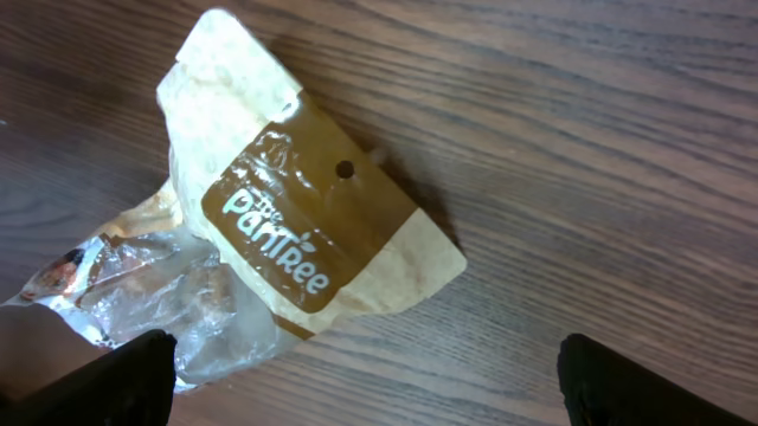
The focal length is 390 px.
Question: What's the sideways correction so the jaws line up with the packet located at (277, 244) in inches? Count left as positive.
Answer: 1.6

